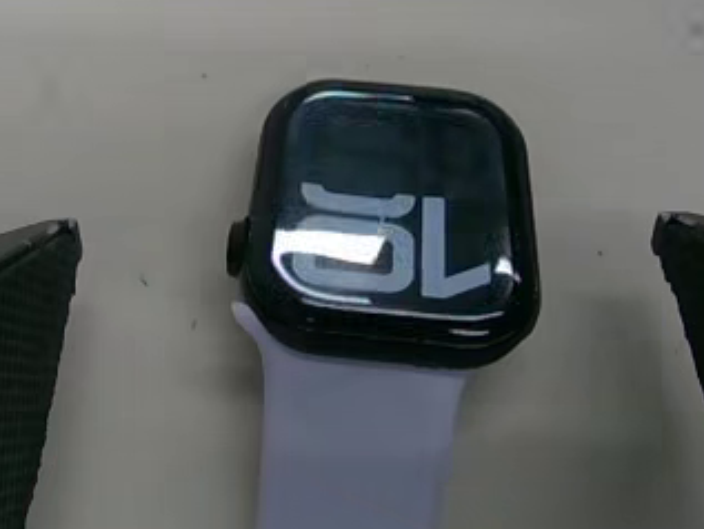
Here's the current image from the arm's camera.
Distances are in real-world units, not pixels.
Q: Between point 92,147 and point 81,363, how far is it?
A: 3.0 cm
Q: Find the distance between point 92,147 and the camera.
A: 11.8 cm
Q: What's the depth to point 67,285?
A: 9.8 cm
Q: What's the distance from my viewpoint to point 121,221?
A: 11.4 cm
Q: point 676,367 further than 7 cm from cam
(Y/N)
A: Y
